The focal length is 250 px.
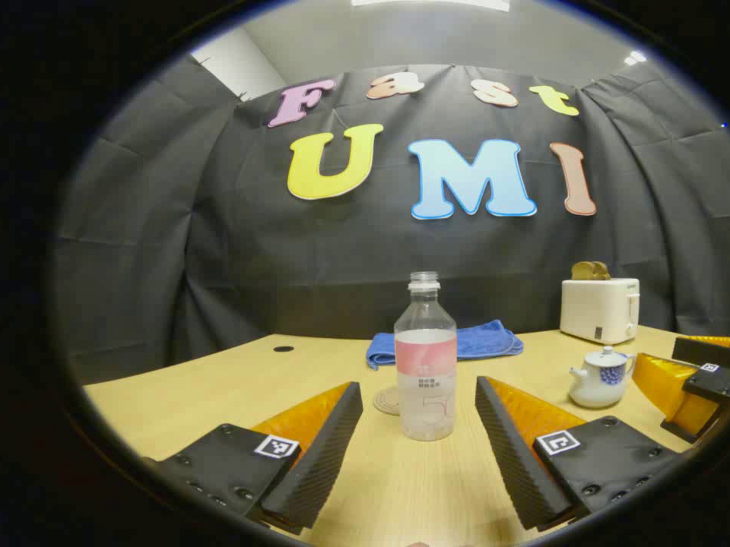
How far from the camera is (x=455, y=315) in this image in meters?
0.63

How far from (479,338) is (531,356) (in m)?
0.14

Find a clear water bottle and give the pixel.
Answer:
(426, 365)

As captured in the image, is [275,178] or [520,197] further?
[275,178]

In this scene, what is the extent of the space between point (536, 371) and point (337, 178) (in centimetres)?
78.4

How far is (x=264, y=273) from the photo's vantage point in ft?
2.49

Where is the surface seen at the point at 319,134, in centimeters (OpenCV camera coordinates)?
(-19.3, -57.5, 75.3)

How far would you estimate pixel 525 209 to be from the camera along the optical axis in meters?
0.59

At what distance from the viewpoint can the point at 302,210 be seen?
73.7 centimetres

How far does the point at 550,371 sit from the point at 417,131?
84.8 centimetres

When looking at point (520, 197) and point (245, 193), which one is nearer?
point (520, 197)

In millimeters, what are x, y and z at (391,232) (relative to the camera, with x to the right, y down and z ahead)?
(74, -132, 670)

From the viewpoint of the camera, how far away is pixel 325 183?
0.73 m

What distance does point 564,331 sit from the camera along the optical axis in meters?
0.49

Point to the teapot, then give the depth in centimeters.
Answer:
(600, 377), 14.6 centimeters

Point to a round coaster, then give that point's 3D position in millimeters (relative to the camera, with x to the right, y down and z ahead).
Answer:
(386,400), at (24, 216, 317)

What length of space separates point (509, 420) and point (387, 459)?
18.1 centimetres

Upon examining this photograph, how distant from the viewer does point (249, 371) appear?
0.46 meters

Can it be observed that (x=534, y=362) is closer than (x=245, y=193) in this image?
Yes

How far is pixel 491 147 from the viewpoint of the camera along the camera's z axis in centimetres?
61.5
